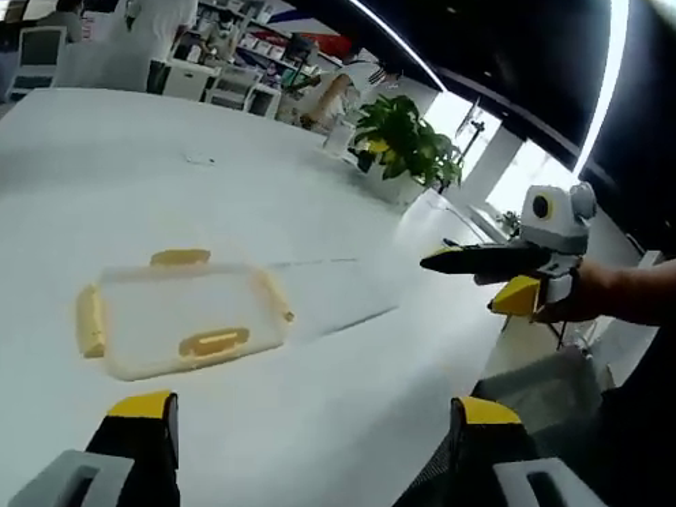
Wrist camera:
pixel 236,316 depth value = 25.6 centimetres.
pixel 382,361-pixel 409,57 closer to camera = Pixel 382,361.
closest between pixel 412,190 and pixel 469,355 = Pixel 469,355.
